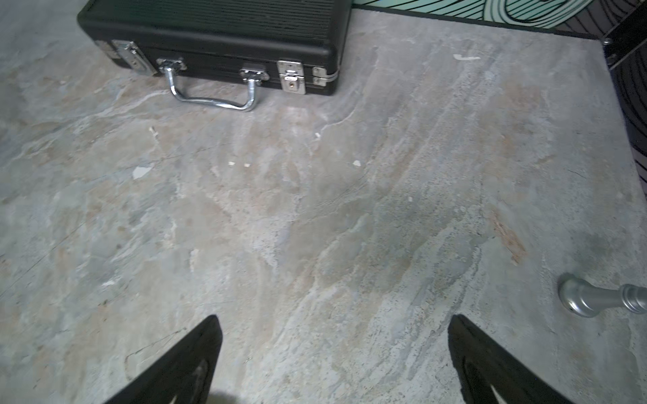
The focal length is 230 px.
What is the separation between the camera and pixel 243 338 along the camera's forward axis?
20.5 centimetres

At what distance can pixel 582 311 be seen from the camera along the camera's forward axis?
0.206 m

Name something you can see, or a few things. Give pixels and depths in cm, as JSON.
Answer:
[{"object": "black briefcase", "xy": [216, 31], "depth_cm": 24.7}]

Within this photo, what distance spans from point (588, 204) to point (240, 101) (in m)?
0.424

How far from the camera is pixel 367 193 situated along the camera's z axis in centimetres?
25.4

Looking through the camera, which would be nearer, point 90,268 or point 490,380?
point 490,380

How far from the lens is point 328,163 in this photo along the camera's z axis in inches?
10.47

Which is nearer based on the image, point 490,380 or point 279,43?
point 490,380

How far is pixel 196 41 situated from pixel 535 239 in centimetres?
41.7

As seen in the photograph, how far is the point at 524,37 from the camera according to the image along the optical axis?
344mm

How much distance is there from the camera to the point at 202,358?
8.4 cm

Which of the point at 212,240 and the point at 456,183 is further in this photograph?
the point at 456,183

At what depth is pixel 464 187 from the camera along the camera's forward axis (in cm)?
25.7

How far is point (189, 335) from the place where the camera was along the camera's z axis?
0.080 m

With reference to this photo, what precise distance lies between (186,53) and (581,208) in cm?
47.5

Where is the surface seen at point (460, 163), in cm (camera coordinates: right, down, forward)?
(15.4, -3.9, 26.8)

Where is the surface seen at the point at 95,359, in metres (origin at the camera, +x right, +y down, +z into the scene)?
(-0.205, 0.131, 0.199)

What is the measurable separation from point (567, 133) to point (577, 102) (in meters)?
0.058
